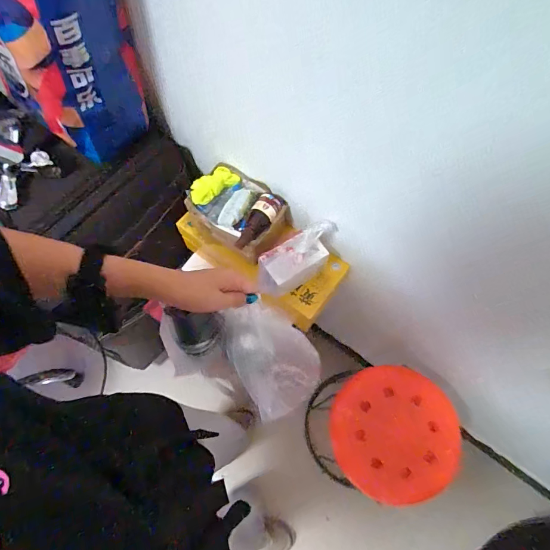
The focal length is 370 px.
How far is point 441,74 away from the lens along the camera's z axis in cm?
71.9

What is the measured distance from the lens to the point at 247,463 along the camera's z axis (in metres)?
1.145

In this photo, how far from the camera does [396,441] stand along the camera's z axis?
0.814m

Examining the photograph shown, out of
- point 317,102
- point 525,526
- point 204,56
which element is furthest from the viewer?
point 525,526

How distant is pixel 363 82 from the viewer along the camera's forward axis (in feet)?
2.436

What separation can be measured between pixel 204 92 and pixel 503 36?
1.830 feet

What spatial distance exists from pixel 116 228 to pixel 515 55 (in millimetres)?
830

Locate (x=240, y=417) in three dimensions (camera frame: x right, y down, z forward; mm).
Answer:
(-105, 434, 1136)

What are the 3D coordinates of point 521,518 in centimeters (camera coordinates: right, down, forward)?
(71.0, 70.3, 107.5)

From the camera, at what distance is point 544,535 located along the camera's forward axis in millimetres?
1006

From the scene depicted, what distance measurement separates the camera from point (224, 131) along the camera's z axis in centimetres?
85.1

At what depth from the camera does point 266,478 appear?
1146 mm

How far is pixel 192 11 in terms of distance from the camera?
1.978 feet

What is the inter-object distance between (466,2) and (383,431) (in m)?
0.827

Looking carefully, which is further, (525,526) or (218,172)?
(525,526)

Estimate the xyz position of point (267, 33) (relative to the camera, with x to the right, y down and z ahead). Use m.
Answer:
(-0.013, -0.435, 0.670)

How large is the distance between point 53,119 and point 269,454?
102.7cm

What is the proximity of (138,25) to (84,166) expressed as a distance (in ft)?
0.893

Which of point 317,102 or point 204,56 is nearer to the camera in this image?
point 204,56

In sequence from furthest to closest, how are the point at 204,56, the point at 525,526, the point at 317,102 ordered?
1. the point at 525,526
2. the point at 317,102
3. the point at 204,56

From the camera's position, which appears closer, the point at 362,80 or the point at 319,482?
the point at 362,80

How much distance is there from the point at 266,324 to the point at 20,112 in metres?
0.704

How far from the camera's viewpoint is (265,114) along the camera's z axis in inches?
32.48
